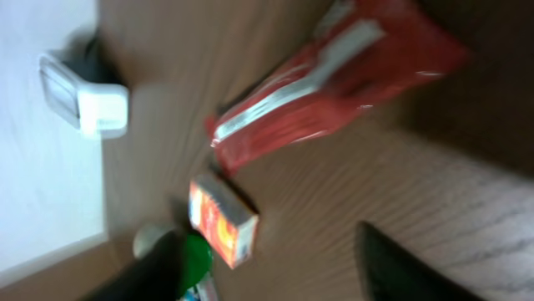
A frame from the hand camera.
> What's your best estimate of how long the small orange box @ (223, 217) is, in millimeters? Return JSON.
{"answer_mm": 83}
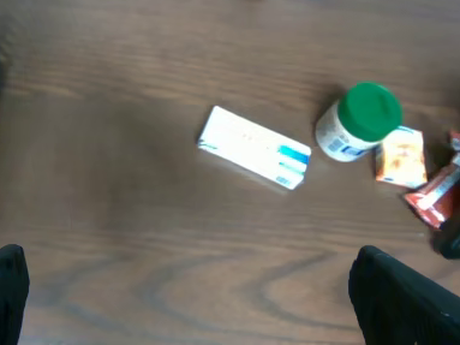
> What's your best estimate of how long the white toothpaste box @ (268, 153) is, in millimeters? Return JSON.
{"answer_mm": 123}
